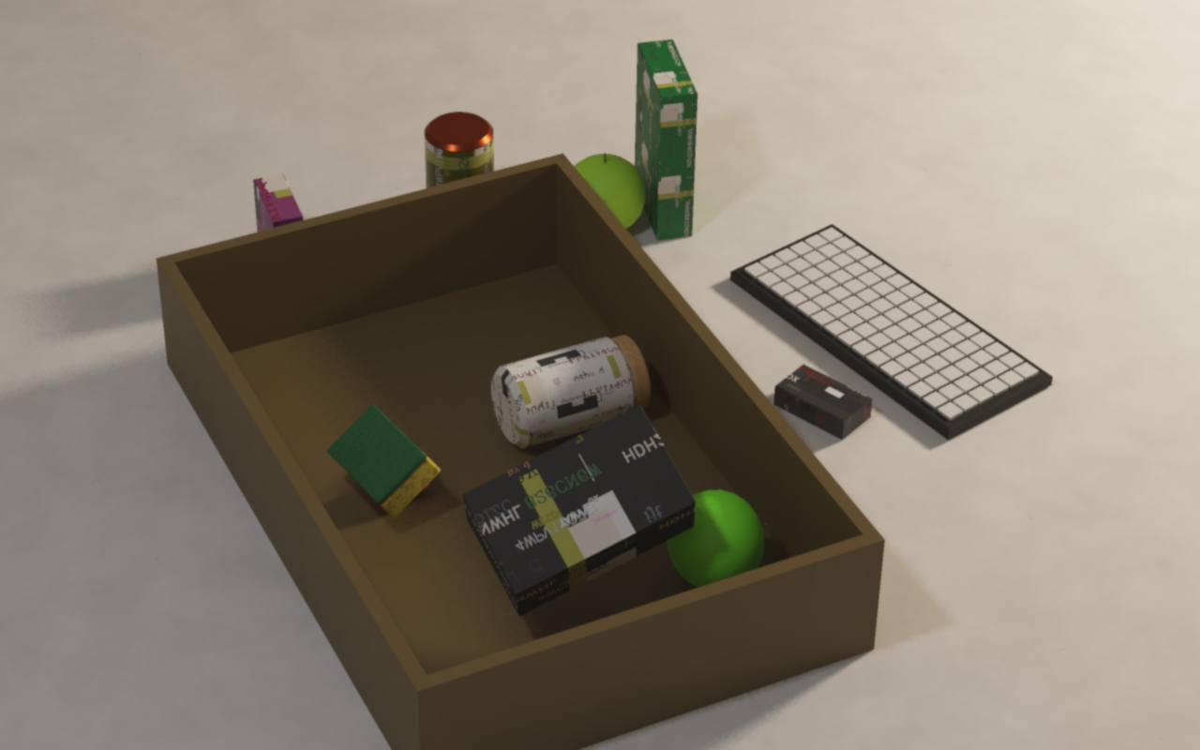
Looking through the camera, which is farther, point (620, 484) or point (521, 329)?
point (521, 329)

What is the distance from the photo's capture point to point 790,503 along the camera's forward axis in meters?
2.364

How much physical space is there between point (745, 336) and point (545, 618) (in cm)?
42.8

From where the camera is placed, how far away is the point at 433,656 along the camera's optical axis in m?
2.302

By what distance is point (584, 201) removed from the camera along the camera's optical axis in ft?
8.573

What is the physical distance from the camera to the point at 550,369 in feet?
8.131

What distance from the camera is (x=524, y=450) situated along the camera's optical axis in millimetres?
2507

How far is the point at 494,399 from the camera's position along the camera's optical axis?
251.4 centimetres

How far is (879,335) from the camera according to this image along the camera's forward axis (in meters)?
2.621

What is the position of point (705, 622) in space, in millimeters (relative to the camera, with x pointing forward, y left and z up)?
(2206, -82, -192)

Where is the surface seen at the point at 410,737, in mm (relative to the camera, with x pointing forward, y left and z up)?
(2161, 145, -276)

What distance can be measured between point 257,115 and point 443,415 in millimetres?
534

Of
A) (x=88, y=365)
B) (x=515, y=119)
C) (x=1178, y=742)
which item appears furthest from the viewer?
(x=515, y=119)

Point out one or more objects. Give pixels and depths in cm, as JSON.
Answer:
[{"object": "keyboard", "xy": [892, 331], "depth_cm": 262.6}, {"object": "box", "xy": [579, 510], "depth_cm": 225.7}]

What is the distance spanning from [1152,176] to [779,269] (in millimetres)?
430

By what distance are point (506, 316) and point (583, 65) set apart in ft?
1.479

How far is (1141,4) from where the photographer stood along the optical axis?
312.3 cm

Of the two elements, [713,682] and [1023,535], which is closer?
[713,682]
